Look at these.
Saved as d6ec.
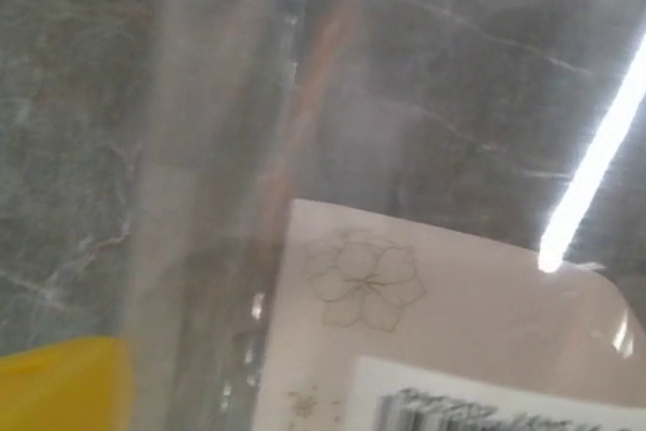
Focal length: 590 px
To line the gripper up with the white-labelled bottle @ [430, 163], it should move 0.1 in right and 0.8 in up.
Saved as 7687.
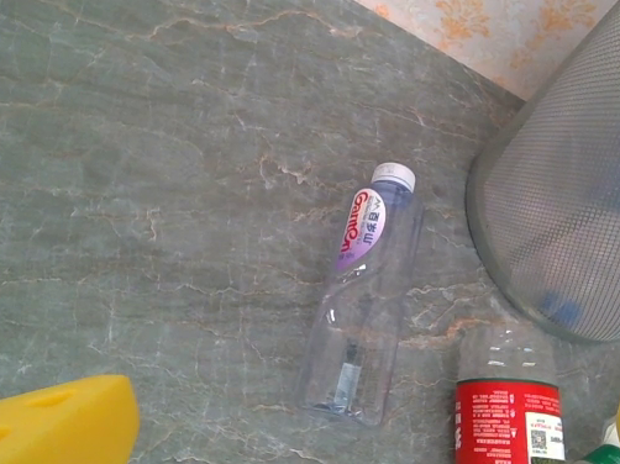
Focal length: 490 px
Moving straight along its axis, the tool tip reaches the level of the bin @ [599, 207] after 8.1 in.
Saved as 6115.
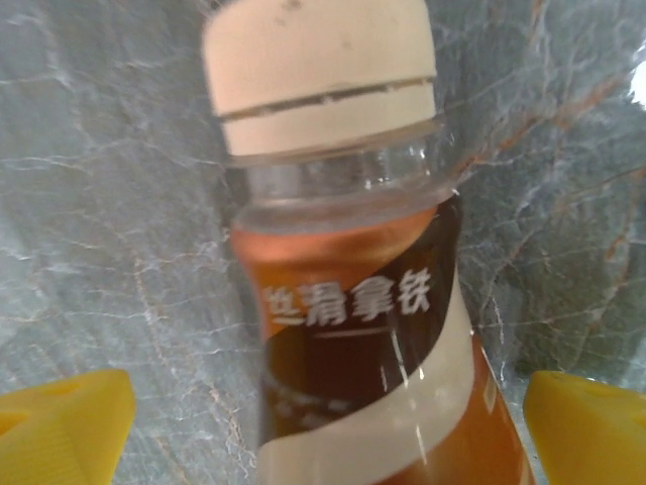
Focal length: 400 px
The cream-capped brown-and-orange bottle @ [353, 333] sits 1.5 in from the gripper's fingertips.
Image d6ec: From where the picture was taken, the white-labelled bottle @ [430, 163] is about 4.4 in away.
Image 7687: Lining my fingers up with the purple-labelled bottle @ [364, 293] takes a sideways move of 0.3 in left.
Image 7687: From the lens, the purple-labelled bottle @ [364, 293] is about 13.4 in away.
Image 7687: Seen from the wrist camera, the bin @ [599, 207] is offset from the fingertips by 5.4 in right.
